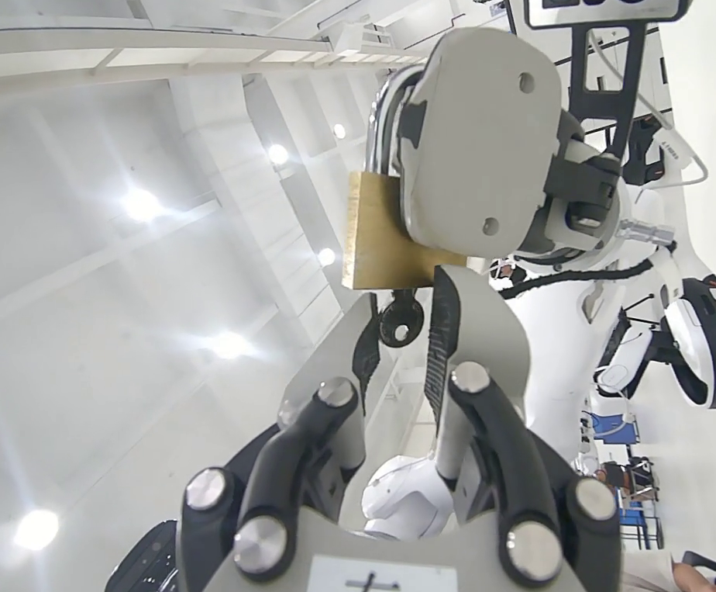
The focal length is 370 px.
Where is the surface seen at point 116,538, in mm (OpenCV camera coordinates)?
(-2335, 2344, 3512)

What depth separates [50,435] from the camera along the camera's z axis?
3207 mm

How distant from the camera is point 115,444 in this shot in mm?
3569

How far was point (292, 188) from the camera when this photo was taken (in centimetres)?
542.8

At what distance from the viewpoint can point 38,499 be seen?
3.099 meters

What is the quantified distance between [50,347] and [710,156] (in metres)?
4.260

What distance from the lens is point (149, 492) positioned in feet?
12.331

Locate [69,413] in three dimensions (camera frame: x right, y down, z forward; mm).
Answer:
(-2584, 1054, 3316)

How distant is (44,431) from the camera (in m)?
3.175

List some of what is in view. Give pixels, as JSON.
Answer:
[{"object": "key", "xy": [401, 323]}, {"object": "padlock", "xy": [376, 238]}]

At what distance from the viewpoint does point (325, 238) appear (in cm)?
557.5

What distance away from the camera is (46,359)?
126.69 inches
